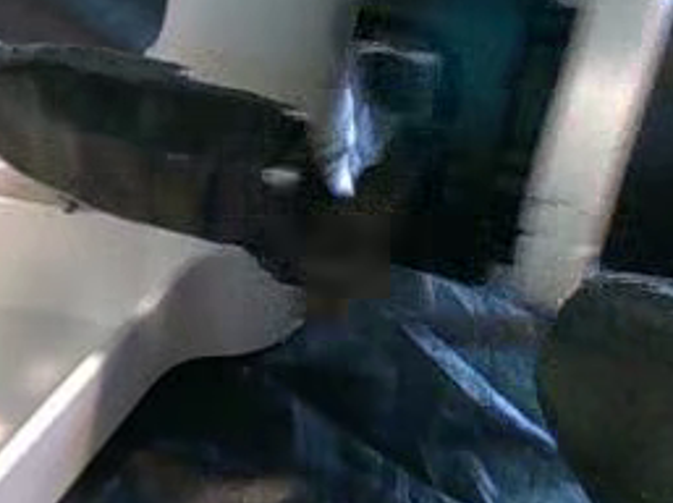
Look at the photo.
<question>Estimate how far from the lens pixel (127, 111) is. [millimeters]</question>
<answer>About 160 millimetres.</answer>
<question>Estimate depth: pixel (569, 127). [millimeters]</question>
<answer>About 144 millimetres.</answer>
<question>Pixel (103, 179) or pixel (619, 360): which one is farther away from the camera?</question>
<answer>Pixel (103, 179).</answer>
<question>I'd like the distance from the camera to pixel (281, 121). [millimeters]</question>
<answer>About 155 millimetres.</answer>
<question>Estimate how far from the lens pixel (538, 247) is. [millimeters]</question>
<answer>About 150 millimetres.</answer>
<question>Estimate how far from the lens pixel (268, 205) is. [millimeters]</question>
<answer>About 156 millimetres.</answer>
